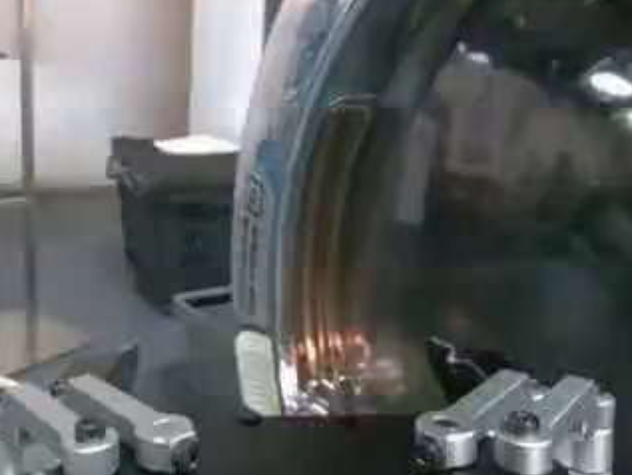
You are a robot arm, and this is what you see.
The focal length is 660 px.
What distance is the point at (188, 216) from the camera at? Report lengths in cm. 172.4 centimeters
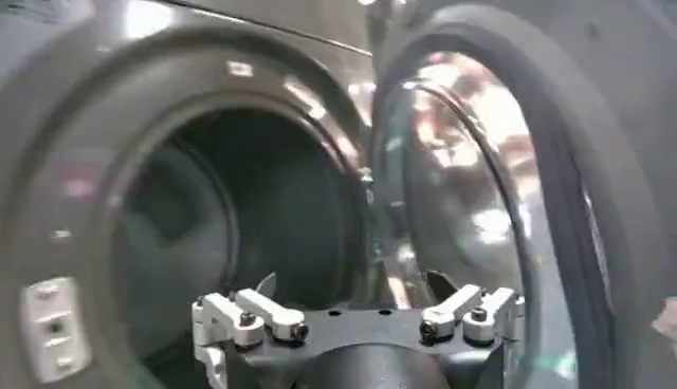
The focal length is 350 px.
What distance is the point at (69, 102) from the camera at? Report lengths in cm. 31.2 centimeters
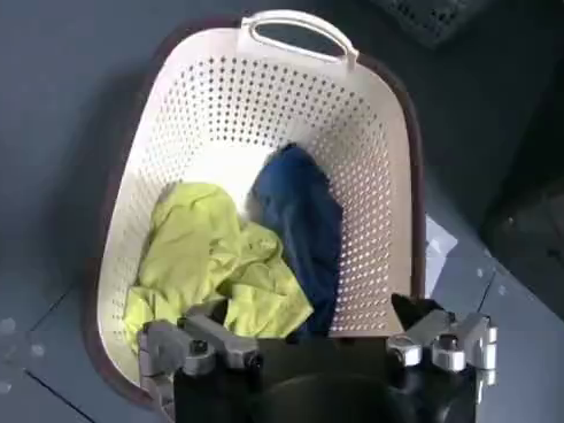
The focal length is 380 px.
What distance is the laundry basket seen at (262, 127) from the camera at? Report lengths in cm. 59.9 centimeters
